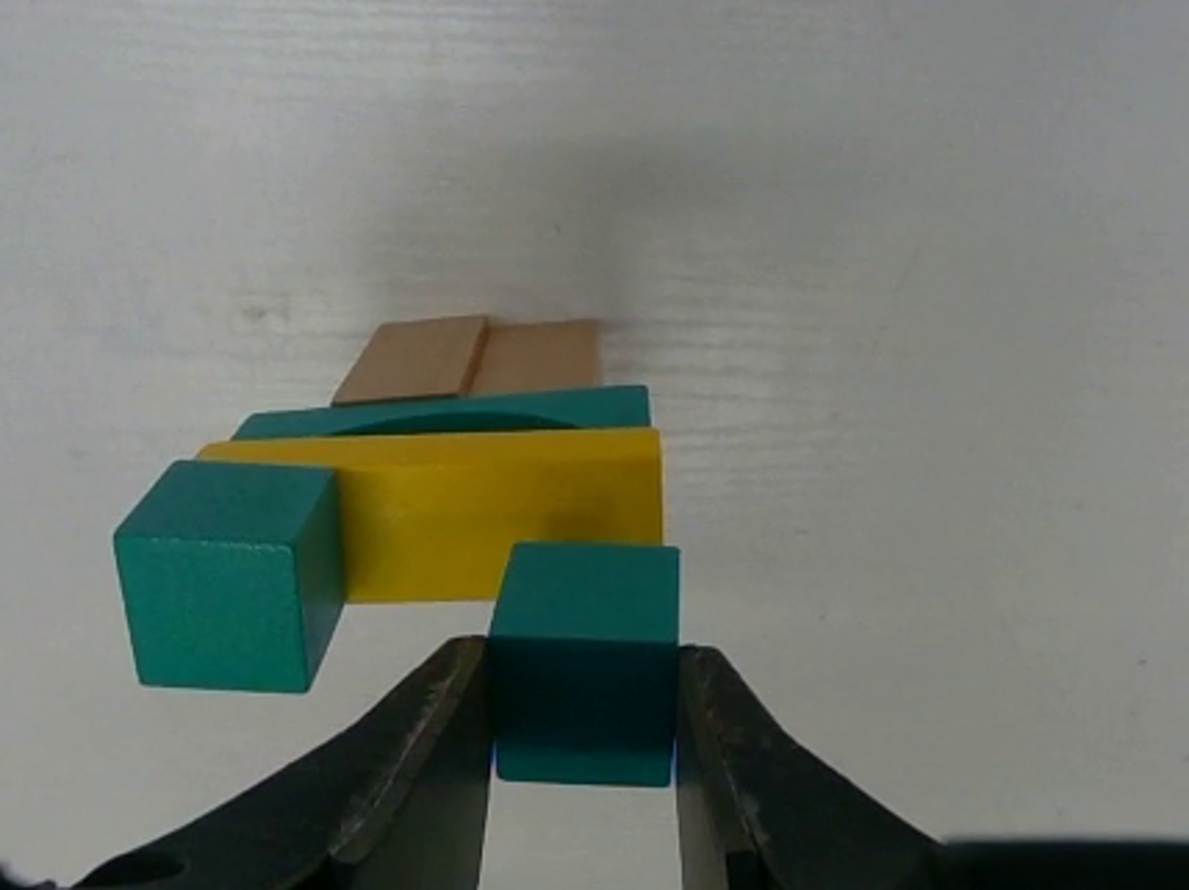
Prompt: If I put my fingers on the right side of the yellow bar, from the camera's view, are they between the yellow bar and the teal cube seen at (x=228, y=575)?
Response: no

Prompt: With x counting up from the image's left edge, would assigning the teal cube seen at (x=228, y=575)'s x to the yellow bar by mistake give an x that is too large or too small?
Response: too small

